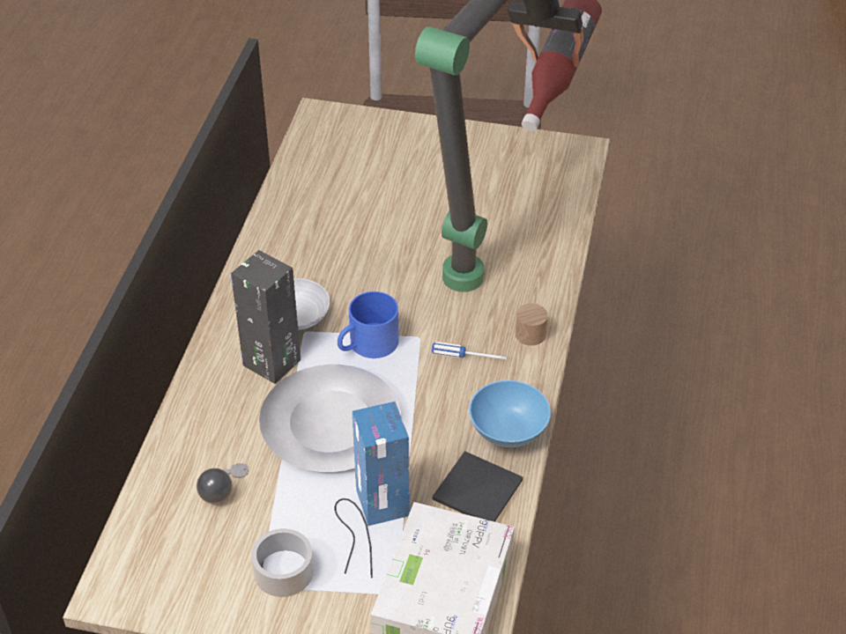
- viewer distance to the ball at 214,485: 2.19 meters
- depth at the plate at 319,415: 2.36 meters
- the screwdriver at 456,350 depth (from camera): 2.44 meters
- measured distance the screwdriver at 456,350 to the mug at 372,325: 0.16 meters
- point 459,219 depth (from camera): 2.45 meters
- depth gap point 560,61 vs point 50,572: 0.38 meters
